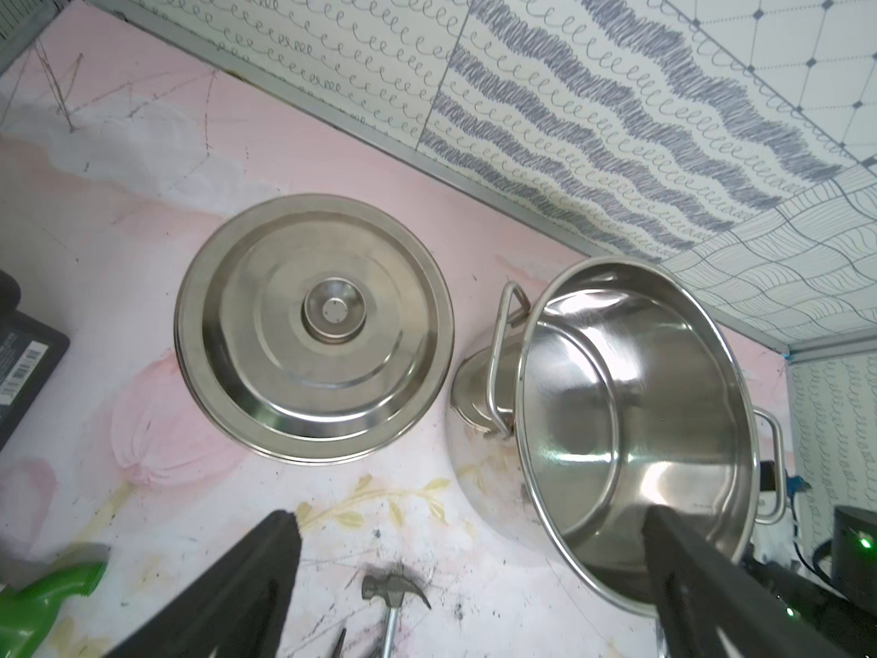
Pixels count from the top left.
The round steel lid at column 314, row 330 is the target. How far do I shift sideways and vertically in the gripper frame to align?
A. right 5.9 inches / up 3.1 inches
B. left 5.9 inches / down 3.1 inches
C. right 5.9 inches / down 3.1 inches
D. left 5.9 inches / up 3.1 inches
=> B
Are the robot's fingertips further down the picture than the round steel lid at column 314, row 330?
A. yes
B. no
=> A
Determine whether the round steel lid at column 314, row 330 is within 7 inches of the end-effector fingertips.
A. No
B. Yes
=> A
